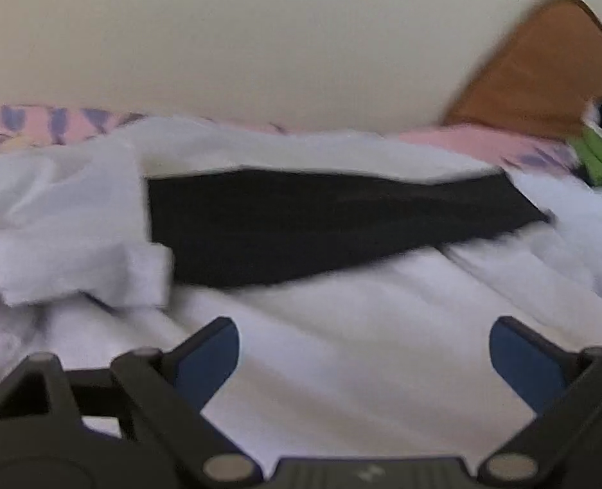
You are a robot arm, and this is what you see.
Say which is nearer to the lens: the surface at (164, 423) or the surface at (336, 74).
surface at (164, 423)
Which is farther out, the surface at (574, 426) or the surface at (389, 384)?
surface at (389, 384)
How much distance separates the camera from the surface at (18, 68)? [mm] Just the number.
360
